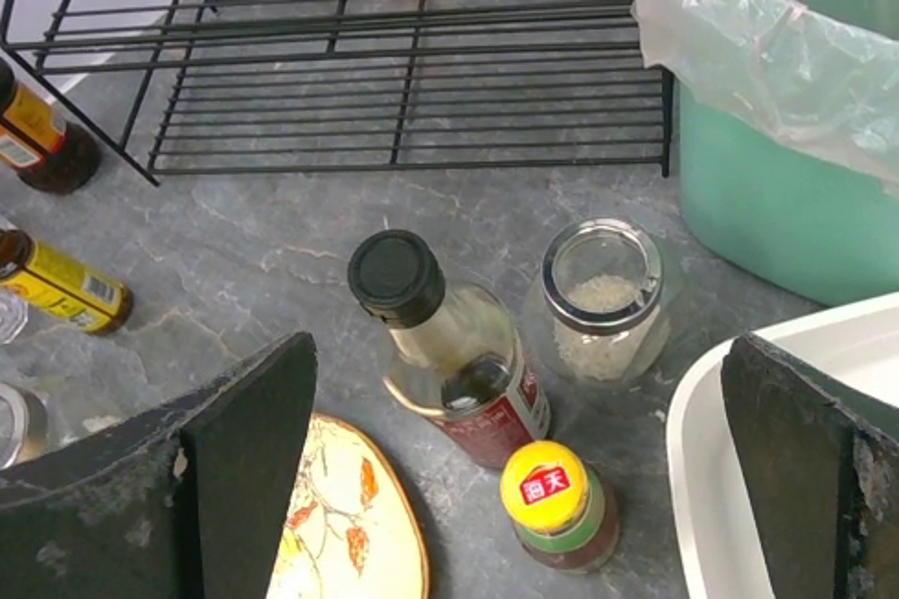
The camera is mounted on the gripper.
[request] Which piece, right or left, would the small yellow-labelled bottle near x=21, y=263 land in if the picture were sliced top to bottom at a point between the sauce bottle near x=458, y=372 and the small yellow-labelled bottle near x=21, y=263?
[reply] left
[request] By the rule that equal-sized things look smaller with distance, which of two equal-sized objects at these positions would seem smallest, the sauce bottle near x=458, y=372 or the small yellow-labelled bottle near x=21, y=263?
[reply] the small yellow-labelled bottle
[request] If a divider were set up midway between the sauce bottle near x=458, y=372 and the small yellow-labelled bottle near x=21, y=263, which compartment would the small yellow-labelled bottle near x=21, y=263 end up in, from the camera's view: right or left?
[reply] left
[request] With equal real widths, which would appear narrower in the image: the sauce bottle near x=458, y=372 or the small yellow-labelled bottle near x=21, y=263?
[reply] the small yellow-labelled bottle
